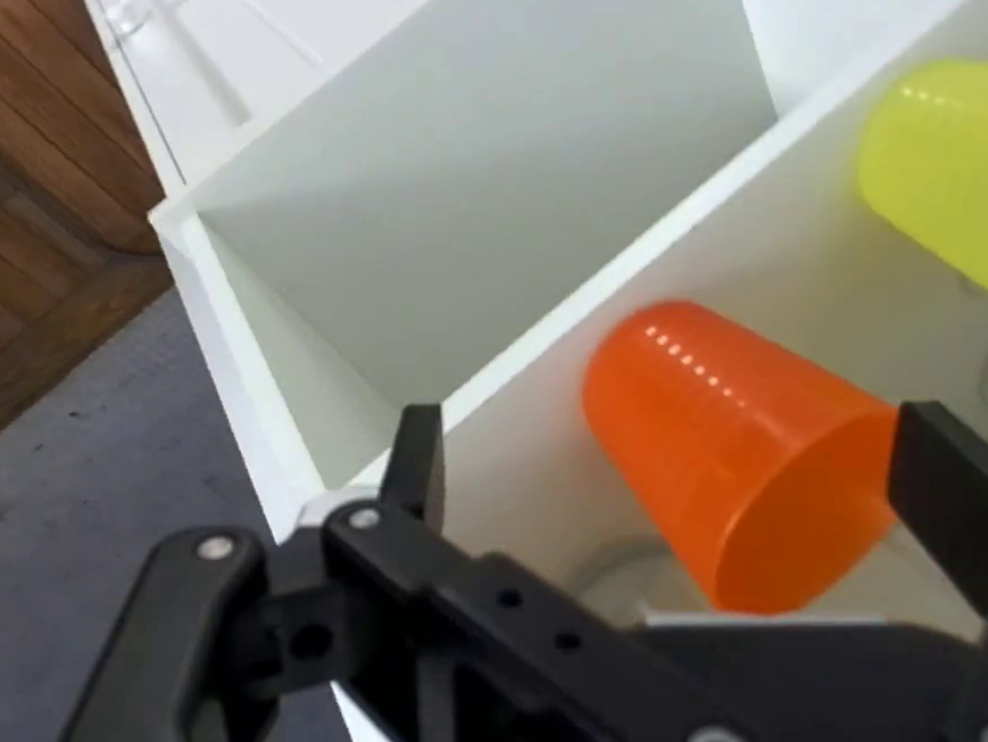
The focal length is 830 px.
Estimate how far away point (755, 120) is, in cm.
57.8
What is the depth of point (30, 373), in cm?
134.8
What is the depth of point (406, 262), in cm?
52.1
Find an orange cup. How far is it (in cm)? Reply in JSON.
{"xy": [741, 438], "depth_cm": 21.7}
